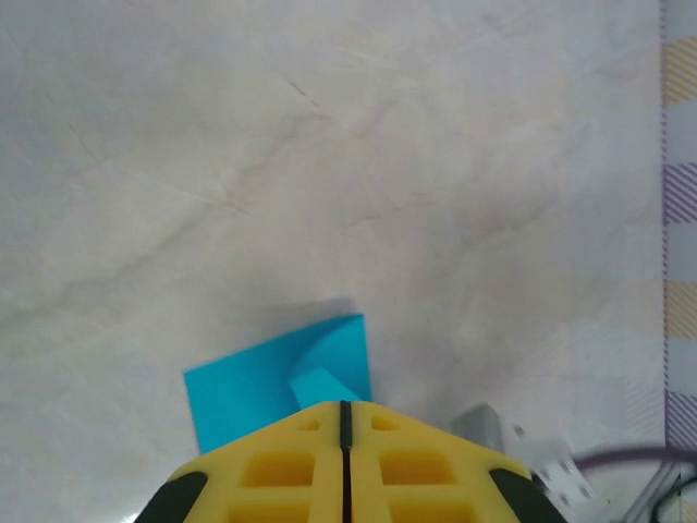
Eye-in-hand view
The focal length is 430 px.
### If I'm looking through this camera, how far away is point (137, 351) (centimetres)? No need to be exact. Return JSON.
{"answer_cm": 17}

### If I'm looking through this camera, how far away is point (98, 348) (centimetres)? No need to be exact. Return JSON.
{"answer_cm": 16}

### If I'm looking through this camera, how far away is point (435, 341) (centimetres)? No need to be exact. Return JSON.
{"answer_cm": 28}

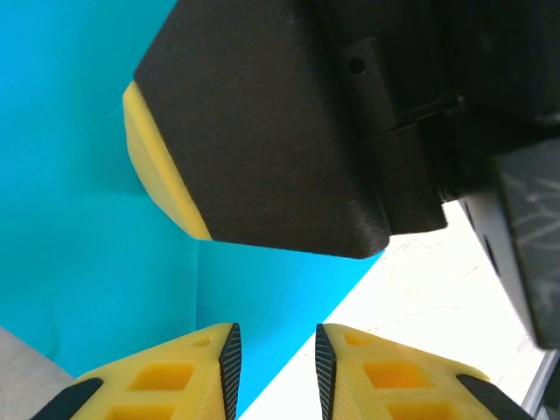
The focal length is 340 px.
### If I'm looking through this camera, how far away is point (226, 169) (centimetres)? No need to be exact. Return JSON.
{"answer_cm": 6}

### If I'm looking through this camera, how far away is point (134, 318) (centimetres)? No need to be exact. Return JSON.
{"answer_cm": 10}

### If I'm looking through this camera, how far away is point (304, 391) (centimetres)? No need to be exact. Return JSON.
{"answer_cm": 13}

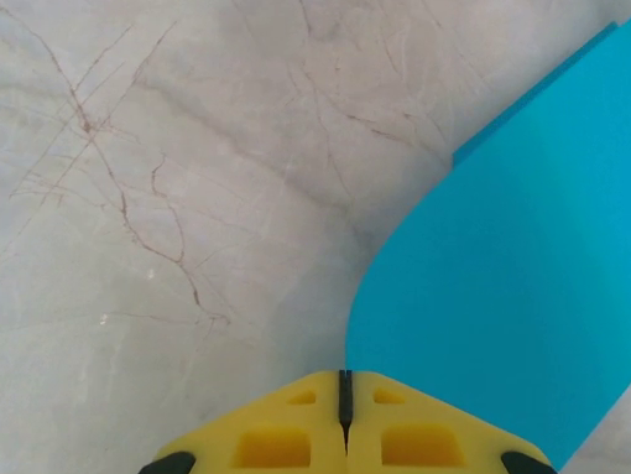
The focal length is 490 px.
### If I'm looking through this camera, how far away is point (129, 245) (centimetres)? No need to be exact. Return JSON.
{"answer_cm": 12}

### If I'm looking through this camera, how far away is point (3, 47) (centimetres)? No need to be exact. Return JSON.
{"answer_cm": 12}

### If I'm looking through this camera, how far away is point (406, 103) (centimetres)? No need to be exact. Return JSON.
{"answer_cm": 15}

